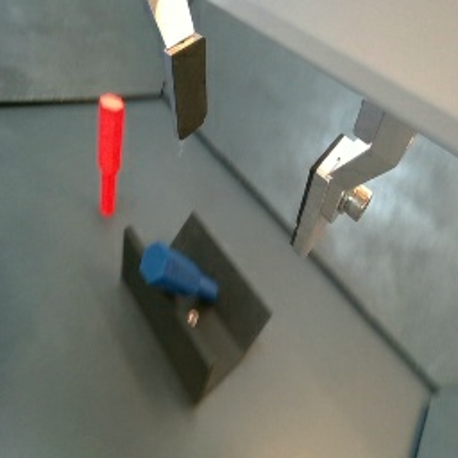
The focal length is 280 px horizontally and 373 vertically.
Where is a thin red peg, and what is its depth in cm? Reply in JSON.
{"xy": [110, 152], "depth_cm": 28.0}
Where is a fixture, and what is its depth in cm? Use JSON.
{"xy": [224, 331], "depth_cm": 26.9}
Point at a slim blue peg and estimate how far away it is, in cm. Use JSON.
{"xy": [181, 274], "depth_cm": 21.1}
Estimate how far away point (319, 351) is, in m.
0.299
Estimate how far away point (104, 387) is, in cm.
21.4
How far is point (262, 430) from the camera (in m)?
0.231
